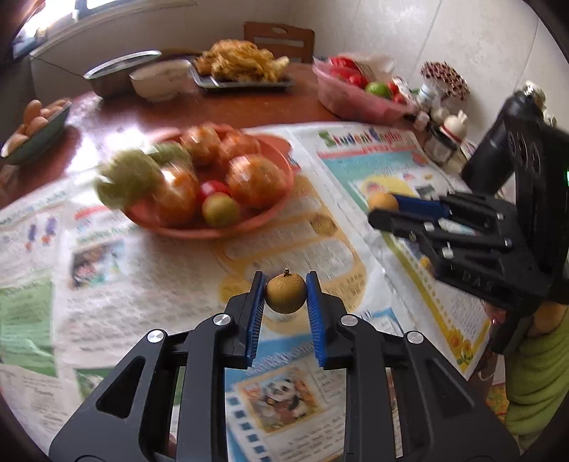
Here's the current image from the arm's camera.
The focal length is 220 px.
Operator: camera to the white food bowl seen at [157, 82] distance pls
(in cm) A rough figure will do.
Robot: 25 cm
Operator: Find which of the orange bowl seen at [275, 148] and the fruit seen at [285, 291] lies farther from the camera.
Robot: The orange bowl
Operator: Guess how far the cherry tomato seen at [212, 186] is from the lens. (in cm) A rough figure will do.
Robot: 16 cm
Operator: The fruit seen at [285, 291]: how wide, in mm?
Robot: 23 mm
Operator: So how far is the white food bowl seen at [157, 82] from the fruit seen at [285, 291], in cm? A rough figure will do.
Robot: 36 cm
